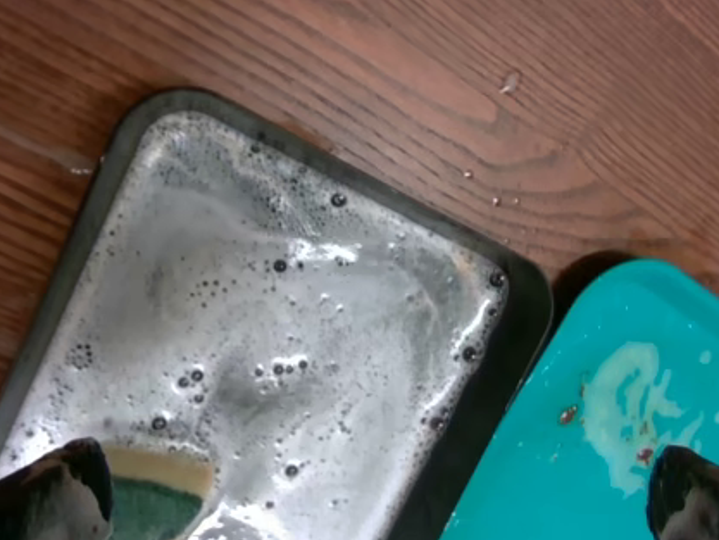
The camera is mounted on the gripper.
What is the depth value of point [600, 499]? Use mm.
322 mm
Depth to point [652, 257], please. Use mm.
301 mm
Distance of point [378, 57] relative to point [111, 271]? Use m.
0.141 m
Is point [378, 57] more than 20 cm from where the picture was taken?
yes
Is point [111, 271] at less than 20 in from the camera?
yes
